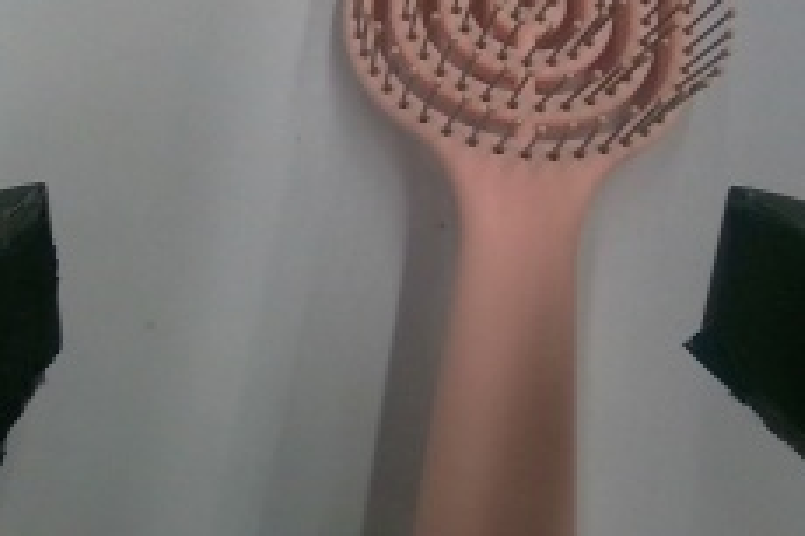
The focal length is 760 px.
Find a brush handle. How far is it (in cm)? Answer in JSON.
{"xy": [498, 516], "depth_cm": 11.5}
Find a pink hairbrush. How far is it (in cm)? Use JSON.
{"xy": [540, 15], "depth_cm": 14.8}
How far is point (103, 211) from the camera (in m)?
0.159
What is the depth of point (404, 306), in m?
0.151
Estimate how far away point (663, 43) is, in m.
0.149
